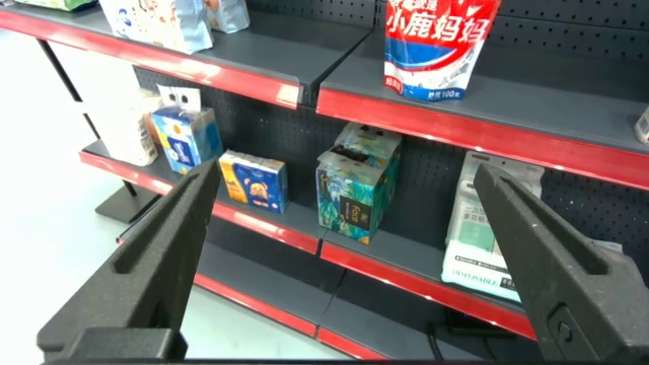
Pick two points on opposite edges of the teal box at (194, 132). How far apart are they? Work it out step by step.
Actual size ~ 15.2 cm
Endpoints: (163, 144), (216, 124)
Apparent size = sqrt((216 - 163)**2 + (144 - 124)**2) = 57 px
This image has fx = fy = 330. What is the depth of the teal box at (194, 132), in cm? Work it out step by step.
Depth = focal length * actual size / apparent size = 330 * 15.2 / 57 = 88.0 cm
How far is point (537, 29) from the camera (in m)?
0.606
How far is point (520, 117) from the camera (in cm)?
44.5
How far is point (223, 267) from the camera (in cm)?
111.9
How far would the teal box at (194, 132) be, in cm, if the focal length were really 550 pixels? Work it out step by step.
Depth = focal length * actual size / apparent size = 550 * 15.2 / 57 = 146.7 cm
